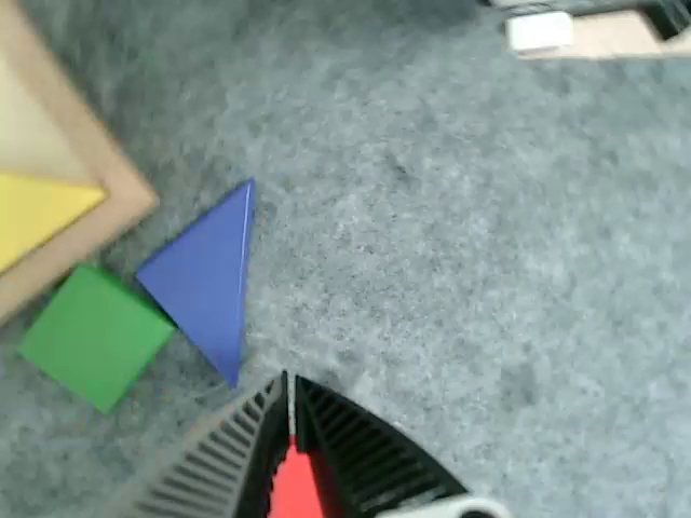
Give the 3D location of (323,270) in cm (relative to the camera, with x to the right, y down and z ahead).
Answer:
(-0.7, 0.3, 16.5)

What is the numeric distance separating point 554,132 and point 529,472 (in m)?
0.131

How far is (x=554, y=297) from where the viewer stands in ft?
0.572

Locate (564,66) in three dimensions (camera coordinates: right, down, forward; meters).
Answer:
(0.069, -0.061, 0.154)

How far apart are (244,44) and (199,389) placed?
4.52 inches

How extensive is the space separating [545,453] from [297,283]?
4.73 inches

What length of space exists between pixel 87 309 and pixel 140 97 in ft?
0.221

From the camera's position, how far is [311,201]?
0.158 meters

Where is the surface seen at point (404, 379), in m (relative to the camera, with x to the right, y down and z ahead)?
(0.022, 0.043, 0.178)

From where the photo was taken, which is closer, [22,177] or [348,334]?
[22,177]

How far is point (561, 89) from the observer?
15.5cm

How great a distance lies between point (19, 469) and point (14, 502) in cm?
1.6

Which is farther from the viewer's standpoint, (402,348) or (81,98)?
(402,348)

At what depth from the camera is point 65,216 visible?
0.147 m

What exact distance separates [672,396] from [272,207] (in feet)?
0.553

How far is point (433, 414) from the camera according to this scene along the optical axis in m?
0.182

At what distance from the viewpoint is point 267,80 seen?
0.147 meters

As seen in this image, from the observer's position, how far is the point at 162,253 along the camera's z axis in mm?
153

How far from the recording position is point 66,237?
0.495 ft

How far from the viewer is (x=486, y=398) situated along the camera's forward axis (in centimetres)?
18.4
